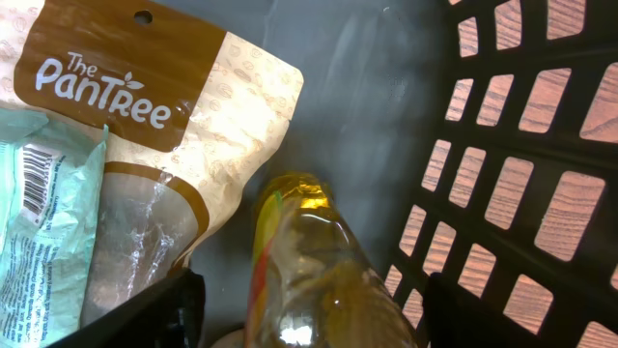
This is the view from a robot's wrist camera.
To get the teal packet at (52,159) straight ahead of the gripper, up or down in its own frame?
up
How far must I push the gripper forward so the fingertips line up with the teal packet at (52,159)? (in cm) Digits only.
3.5
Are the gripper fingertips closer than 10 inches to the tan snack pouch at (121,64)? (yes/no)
yes
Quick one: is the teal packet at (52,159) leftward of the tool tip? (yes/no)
yes
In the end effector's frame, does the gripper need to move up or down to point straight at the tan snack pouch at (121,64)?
up
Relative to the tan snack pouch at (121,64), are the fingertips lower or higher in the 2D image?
lower
